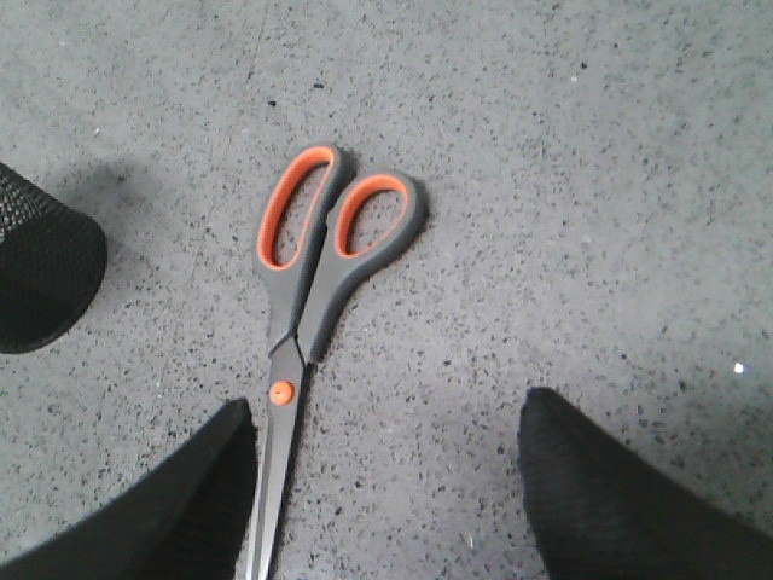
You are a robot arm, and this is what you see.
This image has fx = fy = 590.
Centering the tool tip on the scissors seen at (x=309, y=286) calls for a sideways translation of 0.035 m to the left.
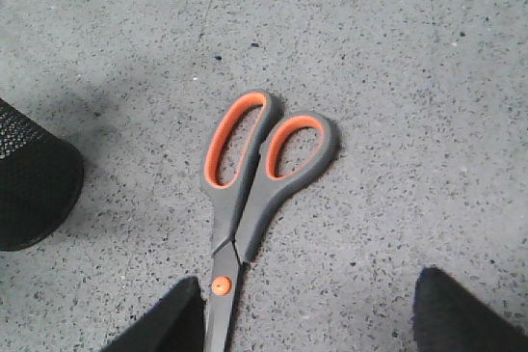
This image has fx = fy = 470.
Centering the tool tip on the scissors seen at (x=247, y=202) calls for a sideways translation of 0.034 m to the left.
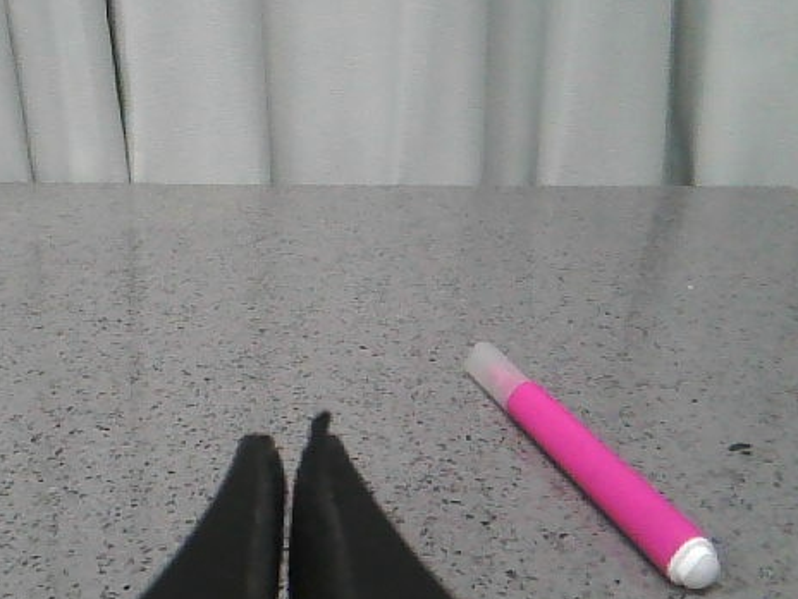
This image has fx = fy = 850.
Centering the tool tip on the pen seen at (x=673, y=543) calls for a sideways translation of 0.107 m to the right.
